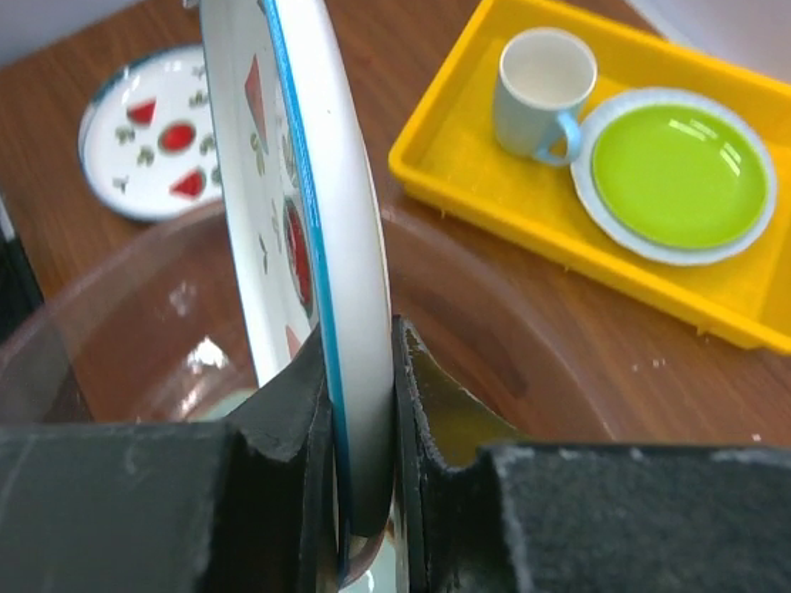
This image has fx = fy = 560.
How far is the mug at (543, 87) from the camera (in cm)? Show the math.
Real size ≈ 11.4 cm
Edge pixels: (527, 156), (557, 28)
Size in pixels = √((557 - 527)² + (156 - 28)²) = 131 px
Depth = focal length · real size / size in pixels = 560 · 11.4 / 131 = 48.7 cm
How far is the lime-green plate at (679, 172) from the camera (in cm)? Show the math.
Real size ≈ 15.3 cm
Edge pixels: (598, 135), (759, 215)
Size in pixels = √((759 - 598)² + (215 - 135)²) = 180 px
Depth = focal length · real size / size in pixels = 560 · 15.3 / 180 = 47.6 cm
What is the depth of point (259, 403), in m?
0.088
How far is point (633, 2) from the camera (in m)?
0.633
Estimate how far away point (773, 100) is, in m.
0.516
